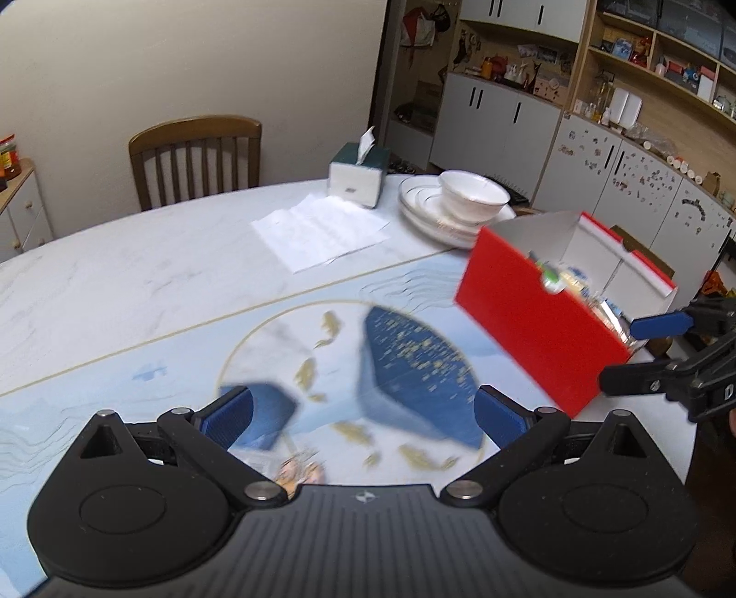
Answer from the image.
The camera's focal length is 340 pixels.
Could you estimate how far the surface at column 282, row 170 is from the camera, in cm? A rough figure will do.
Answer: 126
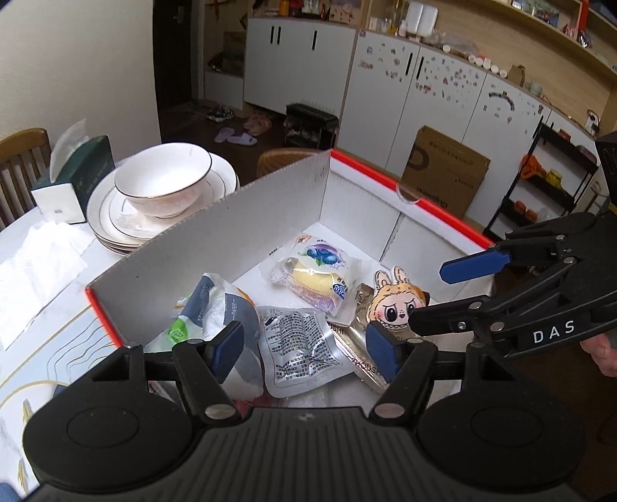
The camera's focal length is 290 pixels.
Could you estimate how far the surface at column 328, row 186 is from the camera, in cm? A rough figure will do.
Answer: 35
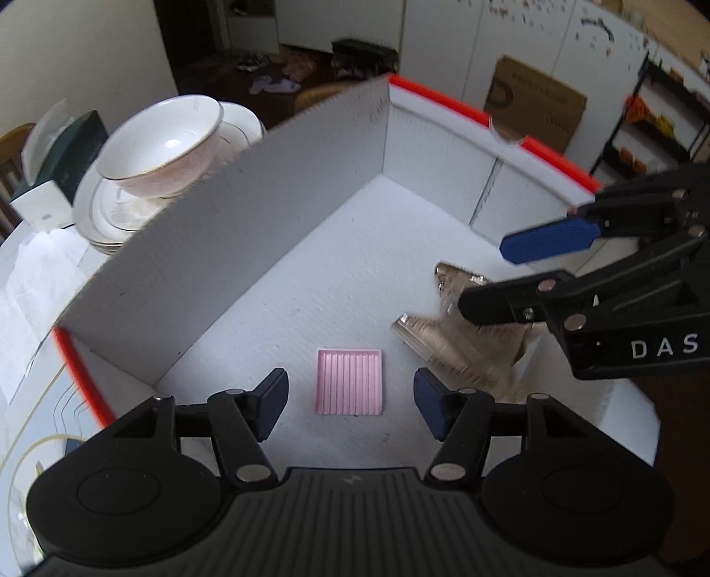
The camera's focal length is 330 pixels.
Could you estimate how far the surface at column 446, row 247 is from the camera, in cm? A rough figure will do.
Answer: 27
